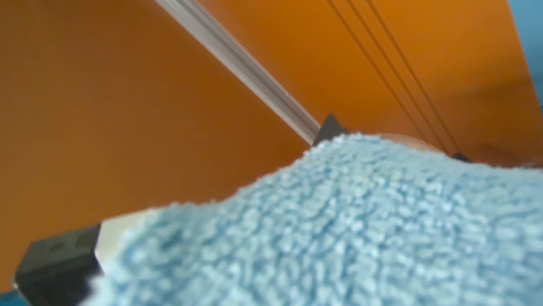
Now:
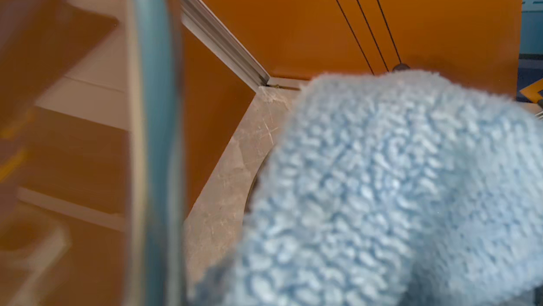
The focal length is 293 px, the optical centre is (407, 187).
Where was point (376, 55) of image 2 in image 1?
[438, 145]
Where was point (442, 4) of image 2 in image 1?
[482, 110]
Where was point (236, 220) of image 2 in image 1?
hidden
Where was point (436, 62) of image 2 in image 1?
[486, 147]
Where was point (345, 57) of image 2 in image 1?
hidden
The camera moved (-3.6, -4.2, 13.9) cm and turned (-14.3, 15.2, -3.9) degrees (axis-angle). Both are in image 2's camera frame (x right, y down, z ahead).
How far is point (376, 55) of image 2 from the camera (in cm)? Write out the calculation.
Match in image 1: (438, 145)
Lens distortion: small, but non-square pixels can throw off triangulation
Estimated depth ≈ 53.4 cm
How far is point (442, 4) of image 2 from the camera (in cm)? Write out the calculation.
Match in image 1: (482, 110)
Lens distortion: small, but non-square pixels can throw off triangulation
Estimated depth ≈ 40.1 cm
